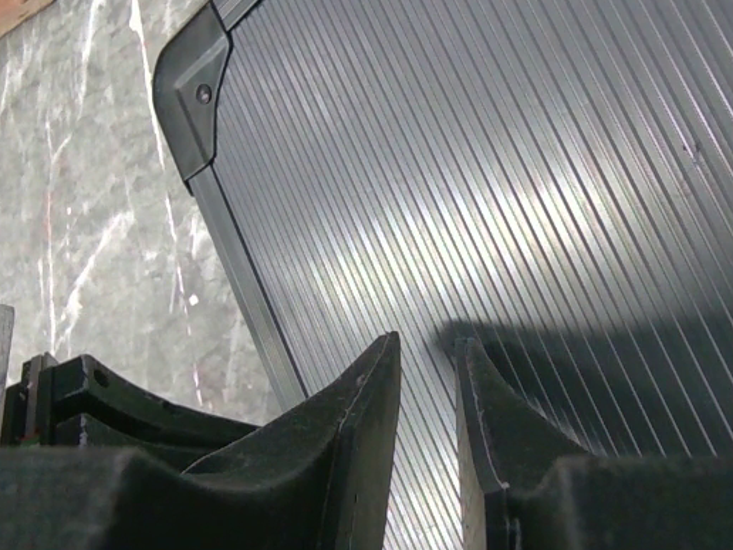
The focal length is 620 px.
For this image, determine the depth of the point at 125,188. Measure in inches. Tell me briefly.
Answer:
About 15.4 inches from the camera.
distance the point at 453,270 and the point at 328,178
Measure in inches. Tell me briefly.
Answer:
Roughly 1.8 inches in a straight line.
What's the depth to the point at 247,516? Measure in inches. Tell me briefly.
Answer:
It's about 1.8 inches away.
